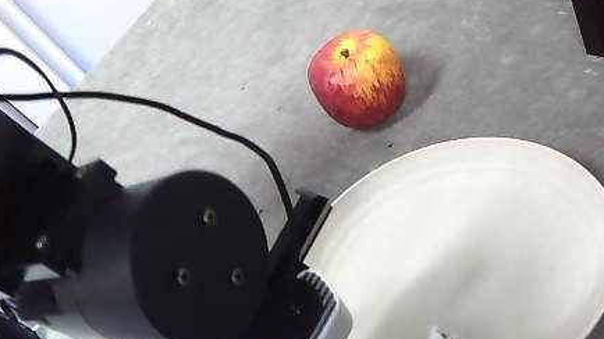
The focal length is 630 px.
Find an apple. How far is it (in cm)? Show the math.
Pixel: (355, 78)
Opposite edges: (330, 41), (389, 116)
Apparent span = sqrt((389 - 330)^2 + (116 - 41)^2) = 95 px
Actual span ≈ 7.8 cm
Depth = focal length * actual span / apparent span = 630 * 7.8 / 95 = 51.7 cm
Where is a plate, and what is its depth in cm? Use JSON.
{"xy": [480, 260], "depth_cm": 39.9}
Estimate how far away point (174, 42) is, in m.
0.81
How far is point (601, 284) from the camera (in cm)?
33.3
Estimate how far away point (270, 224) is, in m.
0.53
